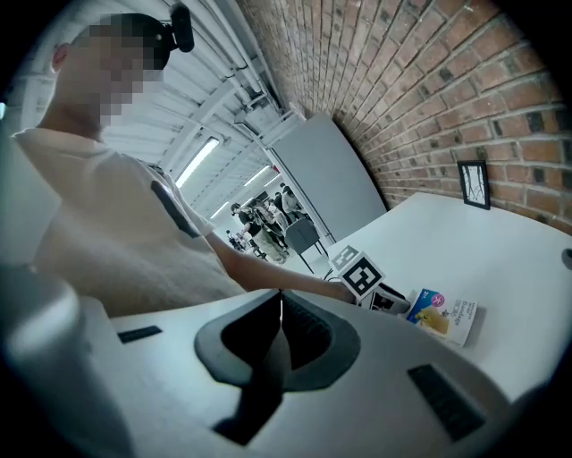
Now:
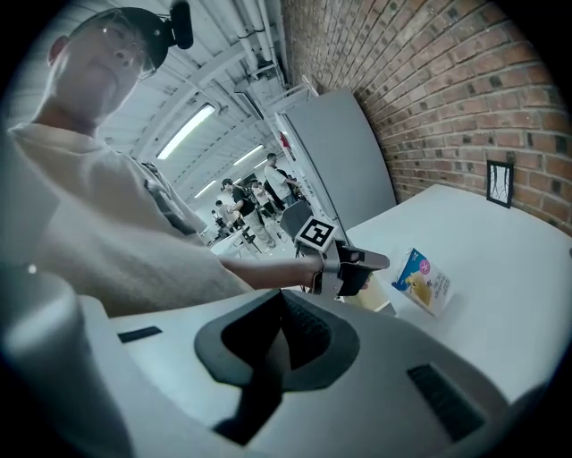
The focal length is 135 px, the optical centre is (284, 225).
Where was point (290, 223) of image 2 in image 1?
[294, 239]
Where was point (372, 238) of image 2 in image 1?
hidden
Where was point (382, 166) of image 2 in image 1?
[368, 180]
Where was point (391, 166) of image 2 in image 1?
[378, 178]
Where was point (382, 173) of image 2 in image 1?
[369, 187]
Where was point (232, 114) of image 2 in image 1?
[237, 141]
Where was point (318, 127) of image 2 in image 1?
[302, 155]
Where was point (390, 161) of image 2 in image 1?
[375, 174]
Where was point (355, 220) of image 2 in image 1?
[345, 234]
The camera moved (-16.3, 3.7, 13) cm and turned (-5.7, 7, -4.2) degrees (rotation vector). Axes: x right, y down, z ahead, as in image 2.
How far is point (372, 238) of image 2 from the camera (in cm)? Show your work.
Match in image 1: hidden, so can't triangulate
Depth ≈ 50.2 cm
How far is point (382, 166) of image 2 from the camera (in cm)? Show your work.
Match in image 1: (368, 180)
Lens distortion: too large to triangulate
Depth ≈ 81.1 cm
